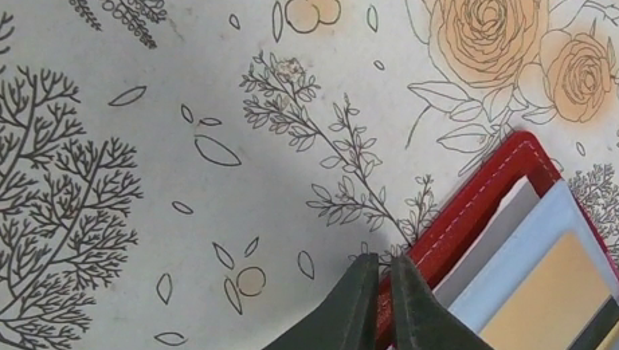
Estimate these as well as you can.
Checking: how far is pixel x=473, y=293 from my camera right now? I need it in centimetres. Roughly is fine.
16 centimetres.
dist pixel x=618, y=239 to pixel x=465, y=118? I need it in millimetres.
85 millimetres.
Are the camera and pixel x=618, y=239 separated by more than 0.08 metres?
Yes.
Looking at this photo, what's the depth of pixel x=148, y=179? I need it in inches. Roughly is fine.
5 inches.
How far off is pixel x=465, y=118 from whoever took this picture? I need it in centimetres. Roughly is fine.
15 centimetres.
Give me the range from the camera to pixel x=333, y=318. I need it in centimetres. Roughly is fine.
10 centimetres.
